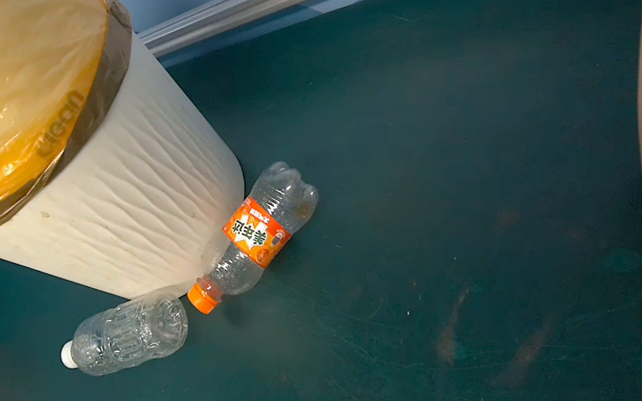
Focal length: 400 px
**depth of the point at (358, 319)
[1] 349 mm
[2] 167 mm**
[1] 349 mm

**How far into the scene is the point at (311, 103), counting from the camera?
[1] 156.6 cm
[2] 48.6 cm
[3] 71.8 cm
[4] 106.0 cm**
[2] 48.6 cm

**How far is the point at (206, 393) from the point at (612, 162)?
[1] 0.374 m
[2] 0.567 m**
[1] 0.374 m

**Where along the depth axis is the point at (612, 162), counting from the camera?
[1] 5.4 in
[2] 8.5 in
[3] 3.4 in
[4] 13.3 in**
[4] 13.3 in

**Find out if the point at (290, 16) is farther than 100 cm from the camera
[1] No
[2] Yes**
[1] No

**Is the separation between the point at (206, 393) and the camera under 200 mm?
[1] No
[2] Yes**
[1] No

